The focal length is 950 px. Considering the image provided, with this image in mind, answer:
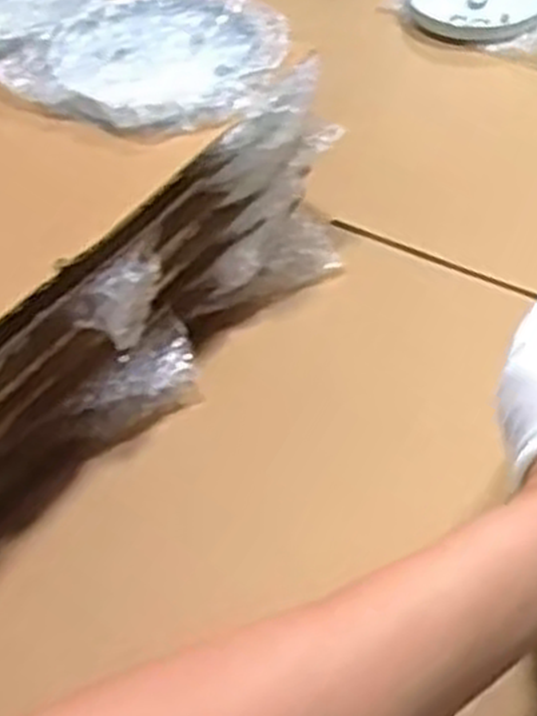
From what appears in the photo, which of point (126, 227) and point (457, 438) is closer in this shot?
point (126, 227)

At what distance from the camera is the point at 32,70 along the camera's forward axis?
0.57 meters

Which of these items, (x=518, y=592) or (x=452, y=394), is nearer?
(x=518, y=592)

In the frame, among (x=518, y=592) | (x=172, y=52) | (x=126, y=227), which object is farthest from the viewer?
(x=172, y=52)

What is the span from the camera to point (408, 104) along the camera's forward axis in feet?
2.66

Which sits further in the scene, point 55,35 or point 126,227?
point 55,35

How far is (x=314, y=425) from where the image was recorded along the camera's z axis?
0.62 metres

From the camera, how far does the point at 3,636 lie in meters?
0.53

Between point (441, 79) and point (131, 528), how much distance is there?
18.46 inches

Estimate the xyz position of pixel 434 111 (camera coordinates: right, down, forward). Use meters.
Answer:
(0.147, -0.217, 0.814)

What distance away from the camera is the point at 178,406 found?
59.1 cm

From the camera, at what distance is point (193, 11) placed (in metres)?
0.62

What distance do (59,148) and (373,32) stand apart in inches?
14.47

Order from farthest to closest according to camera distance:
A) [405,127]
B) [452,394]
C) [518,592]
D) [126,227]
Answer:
[405,127] → [452,394] → [126,227] → [518,592]

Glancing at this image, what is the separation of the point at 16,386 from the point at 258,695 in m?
0.23

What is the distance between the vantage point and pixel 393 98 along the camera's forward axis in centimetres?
81.1

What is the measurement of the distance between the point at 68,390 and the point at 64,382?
0.01m

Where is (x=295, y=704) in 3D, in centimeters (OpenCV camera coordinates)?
(0.9, 11.0, 32.1)

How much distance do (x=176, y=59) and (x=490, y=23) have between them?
400 mm

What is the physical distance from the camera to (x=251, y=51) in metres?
0.58

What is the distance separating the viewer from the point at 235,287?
2.069 feet

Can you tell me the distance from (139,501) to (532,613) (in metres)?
0.27

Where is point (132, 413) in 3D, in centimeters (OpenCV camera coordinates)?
(-8.0, 3.1, 57.8)
